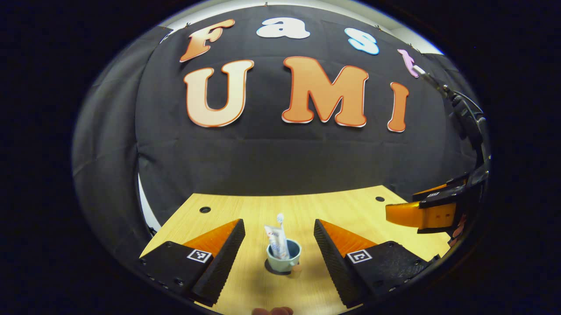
What's the depth of the surface at (196,242) in this frame?
a) 8.3 centimetres b) 17.7 centimetres c) 37.6 centimetres d) 79.9 centimetres
a) 8.3 centimetres
Which has the lower depth value, the surface at (366,231) or the surface at (393,108)?
a) the surface at (366,231) b) the surface at (393,108)
a) the surface at (366,231)
So how far away from us is the surface at (276,222) in this picture?
a) 24.9 centimetres b) 51.5 centimetres c) 106.6 centimetres d) 220.7 centimetres
b) 51.5 centimetres
Distance of the surface at (253,180) from the lens?
a) 39.9 centimetres b) 108.4 centimetres c) 65.8 centimetres
c) 65.8 centimetres
From where this photo was taken, how far away is the surface at (232,224)?
a) 134.3 centimetres b) 28.2 centimetres c) 12.9 centimetres d) 61.5 centimetres
c) 12.9 centimetres
Say the depth of the surface at (194,94).
a) 45.6 centimetres b) 97.0 centimetres
a) 45.6 centimetres
